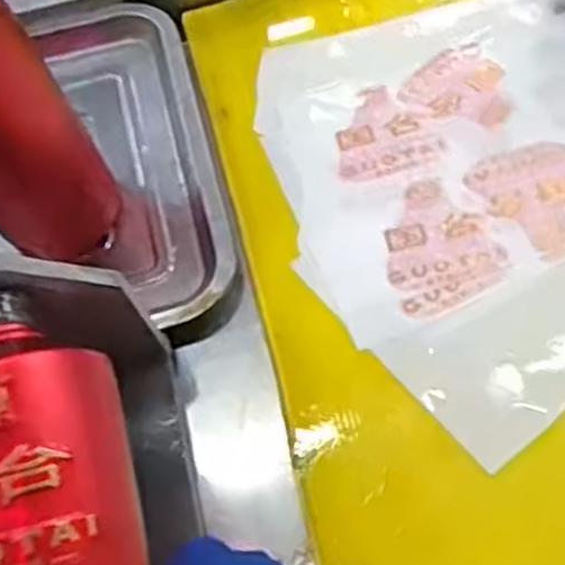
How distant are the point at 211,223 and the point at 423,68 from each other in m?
0.191

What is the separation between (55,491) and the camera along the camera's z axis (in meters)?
0.317

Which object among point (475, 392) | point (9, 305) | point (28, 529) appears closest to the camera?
point (28, 529)

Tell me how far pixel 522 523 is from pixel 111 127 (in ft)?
1.210

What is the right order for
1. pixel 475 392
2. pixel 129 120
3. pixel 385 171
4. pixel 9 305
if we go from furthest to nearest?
1. pixel 129 120
2. pixel 385 171
3. pixel 475 392
4. pixel 9 305

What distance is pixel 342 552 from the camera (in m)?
0.403

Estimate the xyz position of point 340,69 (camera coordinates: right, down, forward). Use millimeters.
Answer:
(42, -152, 559)

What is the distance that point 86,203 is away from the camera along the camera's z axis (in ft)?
1.618

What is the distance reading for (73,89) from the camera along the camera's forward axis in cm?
57.0

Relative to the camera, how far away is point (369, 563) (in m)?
0.398

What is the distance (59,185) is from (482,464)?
0.280 m

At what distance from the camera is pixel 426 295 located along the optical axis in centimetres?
46.0

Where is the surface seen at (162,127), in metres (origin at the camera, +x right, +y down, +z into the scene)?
(-0.079, -0.105, 0.548)

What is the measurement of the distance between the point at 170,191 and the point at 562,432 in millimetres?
282

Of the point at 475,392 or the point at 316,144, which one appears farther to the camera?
the point at 316,144

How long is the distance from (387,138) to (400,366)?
0.534 ft

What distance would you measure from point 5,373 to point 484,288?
10.17 inches

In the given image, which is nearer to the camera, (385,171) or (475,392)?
(475,392)

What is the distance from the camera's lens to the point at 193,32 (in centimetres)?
59.2

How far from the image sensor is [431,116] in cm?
52.4

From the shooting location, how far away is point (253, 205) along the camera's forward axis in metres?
0.507

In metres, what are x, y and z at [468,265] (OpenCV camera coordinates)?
(0.111, -0.011, 0.465)

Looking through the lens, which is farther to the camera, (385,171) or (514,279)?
(385,171)
